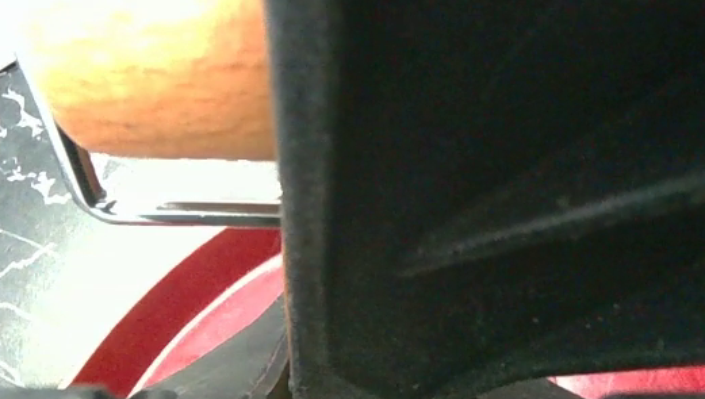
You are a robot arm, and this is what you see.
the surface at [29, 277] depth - 21 centimetres
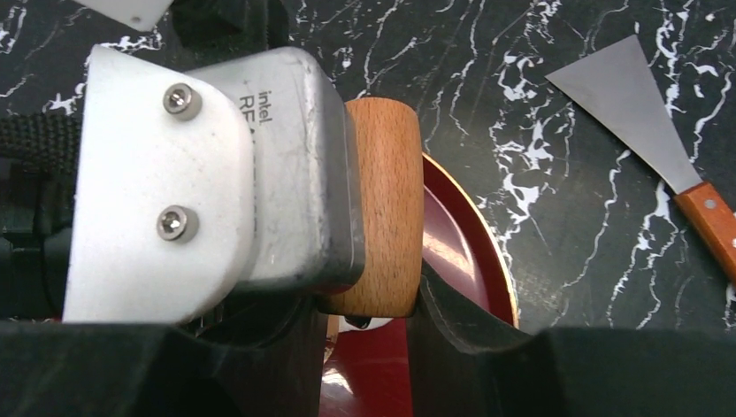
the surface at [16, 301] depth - 11 centimetres
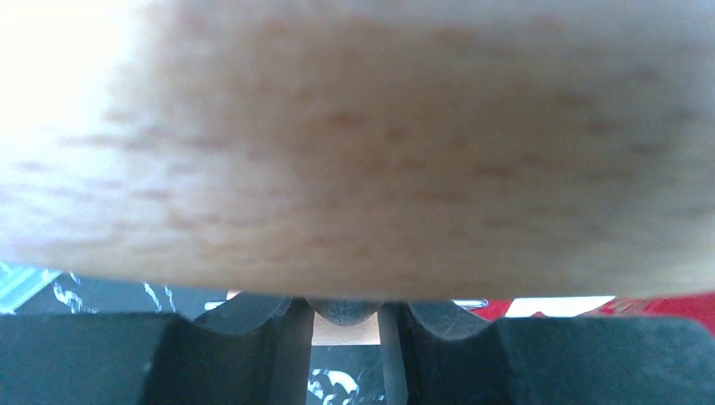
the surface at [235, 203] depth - 5 centimetres
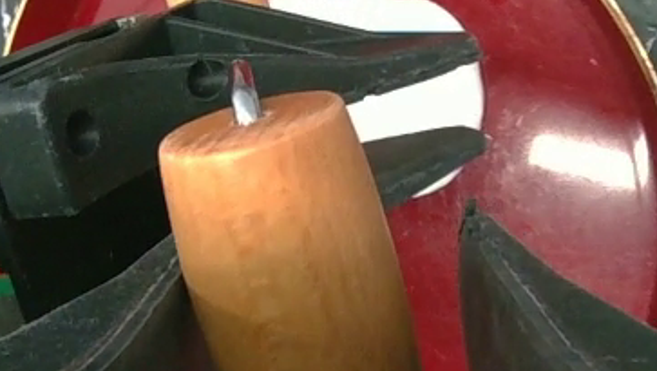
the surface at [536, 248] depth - 30 centimetres
